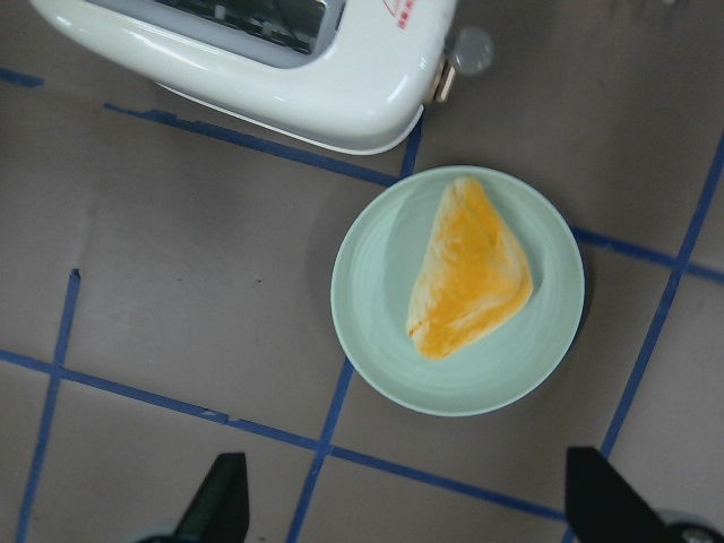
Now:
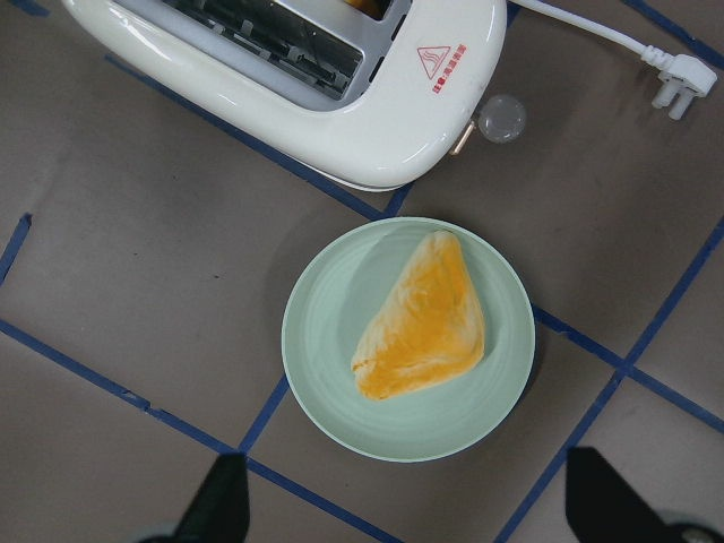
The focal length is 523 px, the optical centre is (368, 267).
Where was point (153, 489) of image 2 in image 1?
hidden
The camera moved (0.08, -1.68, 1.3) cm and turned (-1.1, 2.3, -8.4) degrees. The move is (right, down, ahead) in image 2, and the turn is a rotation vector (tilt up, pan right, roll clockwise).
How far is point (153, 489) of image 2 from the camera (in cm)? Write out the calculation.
Match in image 1: hidden, so can't triangulate
Depth ≈ 45.2 cm
